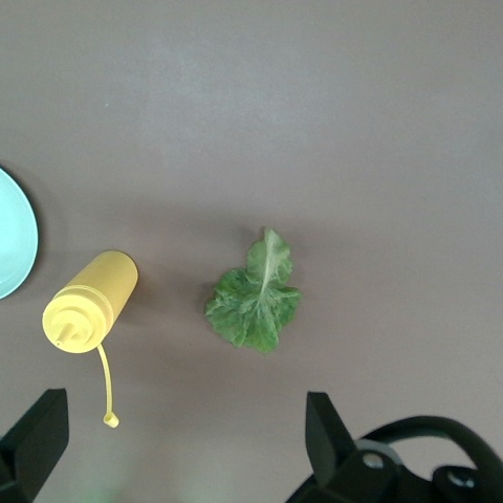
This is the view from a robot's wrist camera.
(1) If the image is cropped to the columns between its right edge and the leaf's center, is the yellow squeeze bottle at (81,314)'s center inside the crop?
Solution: no
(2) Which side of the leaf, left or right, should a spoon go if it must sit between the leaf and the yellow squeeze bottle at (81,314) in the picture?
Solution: left
